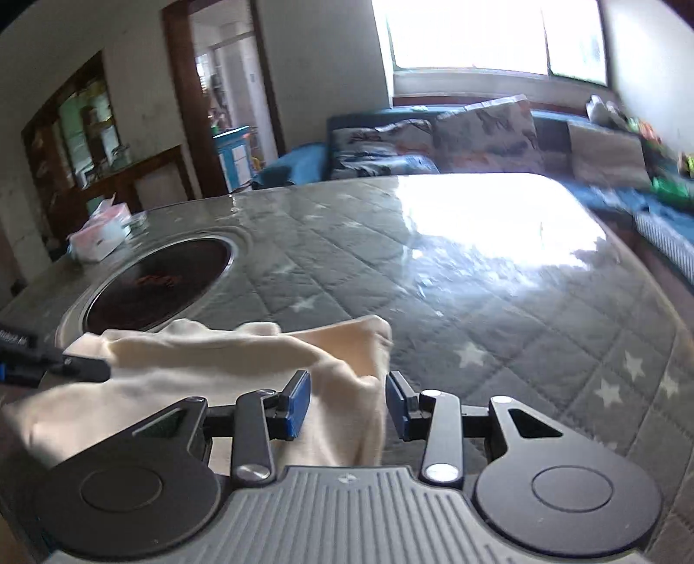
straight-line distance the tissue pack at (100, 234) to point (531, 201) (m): 0.76
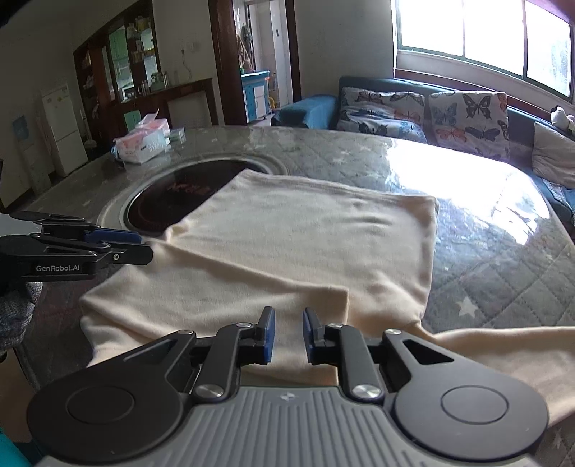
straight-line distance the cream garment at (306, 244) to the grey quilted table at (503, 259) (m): 0.22
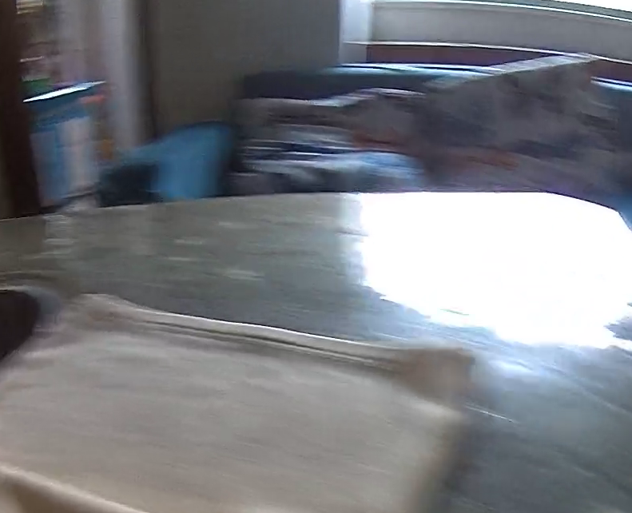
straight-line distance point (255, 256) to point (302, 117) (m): 1.55
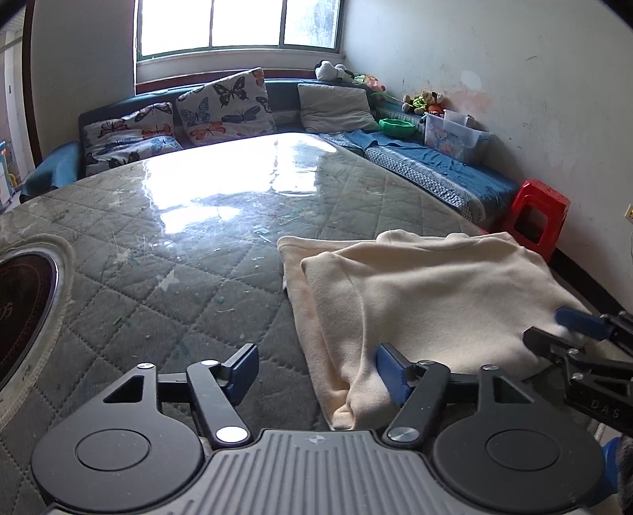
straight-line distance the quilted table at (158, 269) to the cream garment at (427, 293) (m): 0.22
